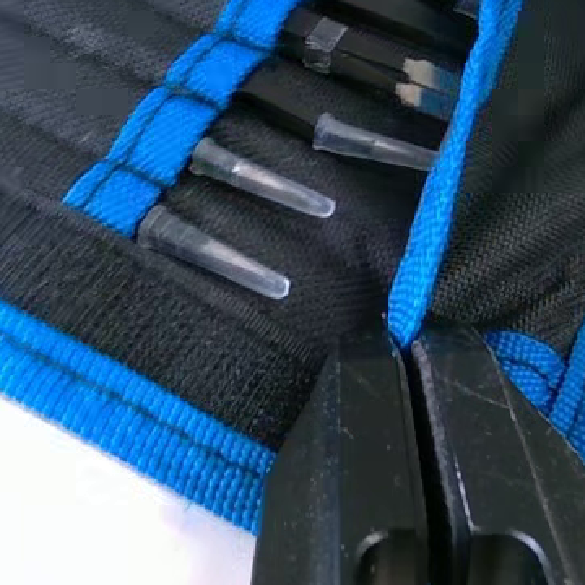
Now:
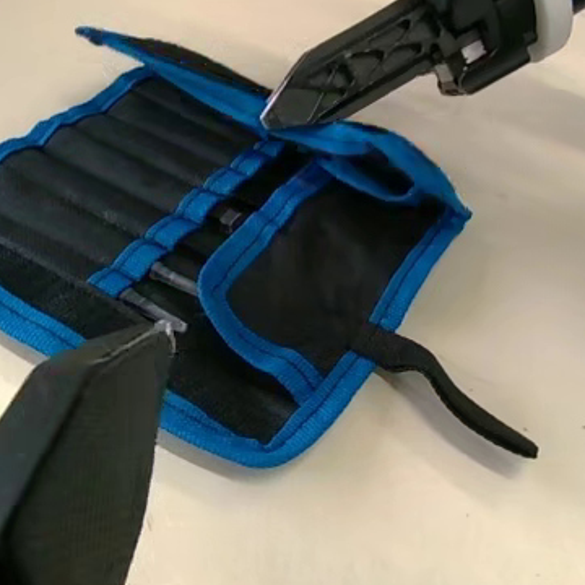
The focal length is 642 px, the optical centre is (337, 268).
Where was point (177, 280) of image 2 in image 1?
[251, 176]
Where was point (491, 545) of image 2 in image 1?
out of view
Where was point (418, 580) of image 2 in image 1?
out of view
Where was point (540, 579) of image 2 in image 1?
out of view
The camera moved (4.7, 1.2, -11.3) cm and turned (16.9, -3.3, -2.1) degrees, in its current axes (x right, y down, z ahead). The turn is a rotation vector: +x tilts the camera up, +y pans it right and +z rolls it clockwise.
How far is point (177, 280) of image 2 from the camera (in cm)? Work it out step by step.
Same point in image 1: (251, 176)
Lens distortion: small
With the camera's turn undone = (251, 176) rotated by (-16.9, 3.3, 2.1) degrees = (289, 364)
Parallax in x = 289 - 177 = 112 px
Pixels from centre = 289 - 337 = -48 px
Depth = (focal length * move right - pixels from centre * move ahead) / parallax = (642 * 4.7 - (-48) * (-11.3)) / 112 = (3017.4 - 542.4) / 112 = 2475 / 112 = 22.1 cm
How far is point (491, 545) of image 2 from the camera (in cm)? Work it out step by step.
Same point in image 1: out of view, so can't triangulate
Estimated depth ~ 18.7 cm
